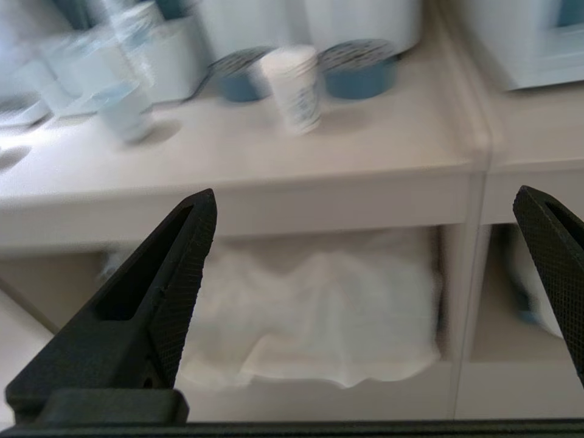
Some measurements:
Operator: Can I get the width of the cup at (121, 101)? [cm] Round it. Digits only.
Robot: 7
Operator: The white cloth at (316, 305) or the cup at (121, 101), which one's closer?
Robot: cup
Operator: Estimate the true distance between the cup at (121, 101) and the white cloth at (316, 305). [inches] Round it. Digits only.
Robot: 19
